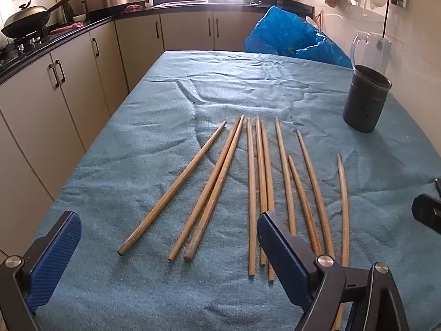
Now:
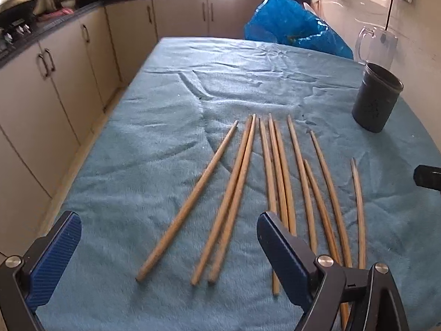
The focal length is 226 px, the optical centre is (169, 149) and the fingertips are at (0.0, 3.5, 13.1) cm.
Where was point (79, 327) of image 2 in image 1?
[63, 295]
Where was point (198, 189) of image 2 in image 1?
[182, 177]
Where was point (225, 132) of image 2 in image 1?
[213, 131]
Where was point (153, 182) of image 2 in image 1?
[142, 172]
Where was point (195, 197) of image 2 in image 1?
[178, 184]
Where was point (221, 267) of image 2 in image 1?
[198, 246]
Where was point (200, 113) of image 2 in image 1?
[192, 115]
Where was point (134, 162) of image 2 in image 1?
[127, 155]
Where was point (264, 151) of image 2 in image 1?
[248, 147]
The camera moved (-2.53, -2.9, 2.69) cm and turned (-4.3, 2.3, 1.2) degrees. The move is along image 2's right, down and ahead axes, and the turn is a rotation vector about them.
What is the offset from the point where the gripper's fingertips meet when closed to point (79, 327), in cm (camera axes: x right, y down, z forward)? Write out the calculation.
Same point in image 1: (63, 295)
Lens distortion: too large to triangulate
Estimated depth ≈ 14.0 cm
Right of the camera ≈ -7.8 cm
Down from the camera ≈ 15.5 cm
Offset = (right, down, depth) − fingertips = (-7.8, 15.5, 14.0) − (0.0, 3.5, 13.1) = (-7.8, 12.0, 0.9) cm
Between the fingers? no
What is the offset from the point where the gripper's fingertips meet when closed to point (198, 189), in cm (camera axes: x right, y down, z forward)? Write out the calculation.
Same point in image 1: (182, 177)
Lens distortion: small
With the camera's turn undone = (182, 177) rotated by (4.3, -2.3, -1.2) degrees = (173, 160)
Shift in y = 160 − 189 = -29 px
Pixels from centre = 160 − 149 = 11 px
Depth = (focal length × move down − pixels from centre × move ahead) / shift = (226 × (-2.9) − 11 × 2.69) / (-29) = (-655.4 − 29.59) / (-29) = -684.99 / (-29) = 23.6 cm
Right of the camera = (x − centre x) × depth / focal length = (198 − 169) × 23.6 / 226 = 3.0 cm
Down from the camera = (y − centre y) × depth / focal length = (189 − 149) × 23.6 / 226 = 4.2 cm
Offset = (right, down, depth) − fingertips = (3.0, 4.2, 23.6) − (0.0, 3.5, 13.1) = (3.0, 0.7, 10.5) cm
Between the fingers? no
